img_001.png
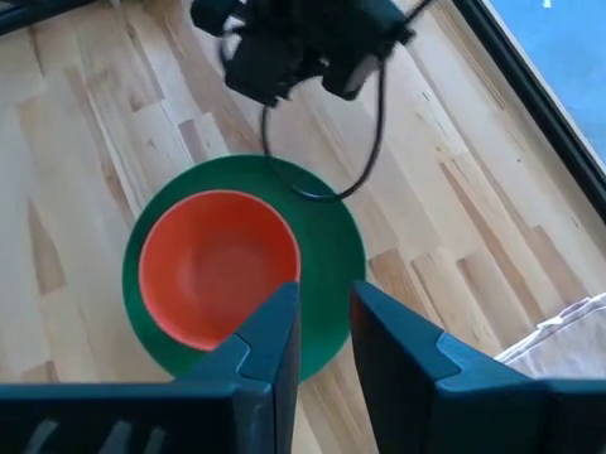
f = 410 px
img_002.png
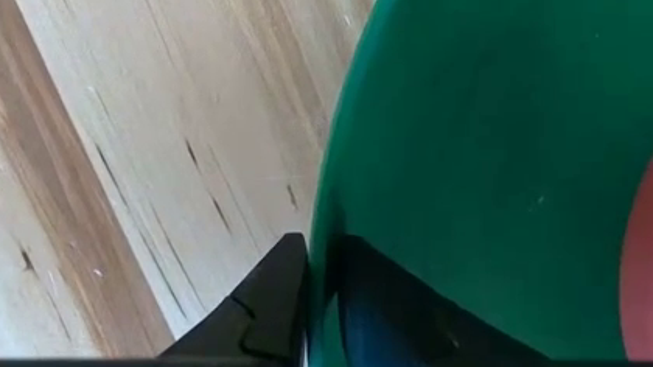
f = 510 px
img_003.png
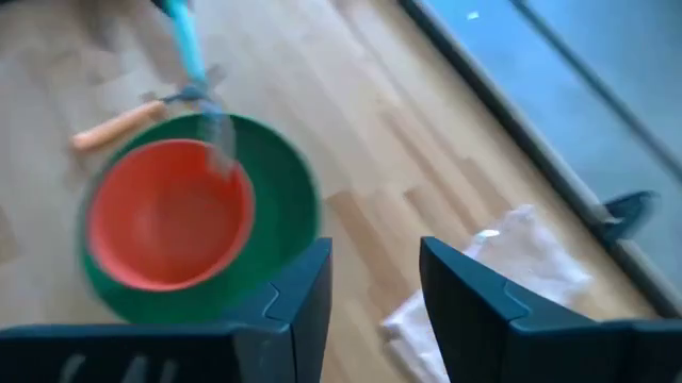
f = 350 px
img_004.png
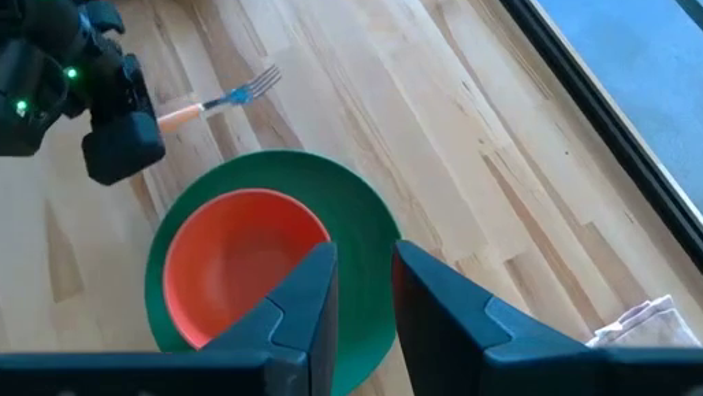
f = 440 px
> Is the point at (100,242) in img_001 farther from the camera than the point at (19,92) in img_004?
yes
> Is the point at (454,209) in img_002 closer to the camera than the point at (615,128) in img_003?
yes
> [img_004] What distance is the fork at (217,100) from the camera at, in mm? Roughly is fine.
518 mm
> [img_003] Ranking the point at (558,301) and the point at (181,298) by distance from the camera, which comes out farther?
the point at (558,301)
